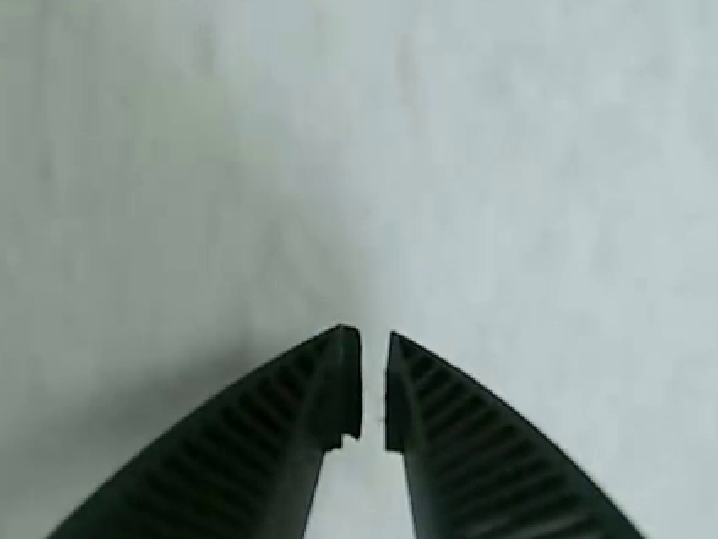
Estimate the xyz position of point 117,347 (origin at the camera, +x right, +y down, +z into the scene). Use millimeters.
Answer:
(-40, 13, 131)

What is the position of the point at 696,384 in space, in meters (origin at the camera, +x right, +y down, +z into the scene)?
(0.064, 0.022, 0.142)

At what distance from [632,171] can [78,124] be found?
0.100 m

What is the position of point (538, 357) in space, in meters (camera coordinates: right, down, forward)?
(0.033, 0.016, 0.139)

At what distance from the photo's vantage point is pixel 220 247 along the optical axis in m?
0.133

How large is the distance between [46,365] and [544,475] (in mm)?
83

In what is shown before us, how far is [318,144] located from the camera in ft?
0.445

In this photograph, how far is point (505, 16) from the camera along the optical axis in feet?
0.457

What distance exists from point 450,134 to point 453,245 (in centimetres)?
2.0

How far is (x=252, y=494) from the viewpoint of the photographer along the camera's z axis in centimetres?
9.4

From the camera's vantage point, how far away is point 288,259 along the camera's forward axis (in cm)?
13.5

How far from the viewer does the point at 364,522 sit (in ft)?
0.443

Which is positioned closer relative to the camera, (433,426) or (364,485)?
(433,426)

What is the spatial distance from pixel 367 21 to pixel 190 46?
3.2 cm

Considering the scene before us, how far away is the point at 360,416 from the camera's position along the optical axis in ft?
0.417

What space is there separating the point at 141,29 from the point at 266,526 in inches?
3.40

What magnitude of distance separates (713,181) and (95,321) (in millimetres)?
116

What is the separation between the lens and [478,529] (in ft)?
0.285

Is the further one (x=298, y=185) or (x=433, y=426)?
(x=298, y=185)

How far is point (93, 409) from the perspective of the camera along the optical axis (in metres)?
0.131
